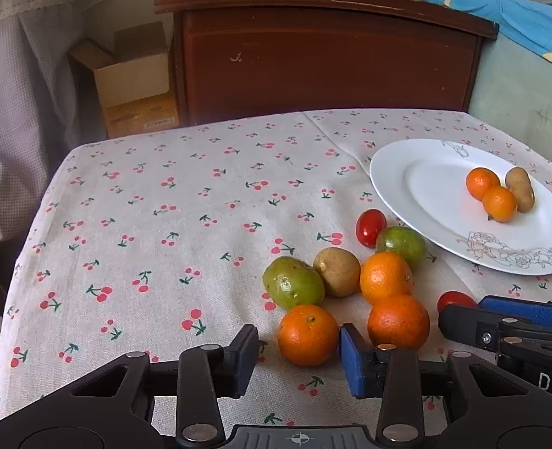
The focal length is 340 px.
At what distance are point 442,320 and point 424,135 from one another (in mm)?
286

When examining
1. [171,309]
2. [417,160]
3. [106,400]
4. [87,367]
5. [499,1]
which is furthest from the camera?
[499,1]

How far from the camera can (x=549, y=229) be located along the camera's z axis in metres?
0.232

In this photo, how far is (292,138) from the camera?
355mm

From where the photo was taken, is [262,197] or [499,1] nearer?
[262,197]

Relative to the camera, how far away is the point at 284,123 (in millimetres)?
386

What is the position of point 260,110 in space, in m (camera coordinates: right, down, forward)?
(-0.022, -0.148, 0.429)

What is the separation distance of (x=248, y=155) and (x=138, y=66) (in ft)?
0.974

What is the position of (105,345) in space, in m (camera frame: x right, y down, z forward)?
(-0.093, 0.063, 0.160)

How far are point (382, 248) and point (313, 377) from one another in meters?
0.088

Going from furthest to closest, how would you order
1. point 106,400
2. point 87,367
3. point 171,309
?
point 171,309, point 87,367, point 106,400

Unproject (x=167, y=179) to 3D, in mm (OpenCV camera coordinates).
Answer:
(-97, -41, 293)

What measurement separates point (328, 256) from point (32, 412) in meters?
0.158

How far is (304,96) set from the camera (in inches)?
16.91

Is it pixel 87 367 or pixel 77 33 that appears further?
pixel 77 33

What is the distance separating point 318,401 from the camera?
13.9cm

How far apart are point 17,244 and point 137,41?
0.527 meters

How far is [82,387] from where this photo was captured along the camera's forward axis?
71 millimetres

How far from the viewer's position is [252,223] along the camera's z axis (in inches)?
9.60

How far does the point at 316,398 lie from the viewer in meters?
0.141

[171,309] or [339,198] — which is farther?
[339,198]

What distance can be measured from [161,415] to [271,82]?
0.388 m

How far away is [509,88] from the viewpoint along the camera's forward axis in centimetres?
40.1
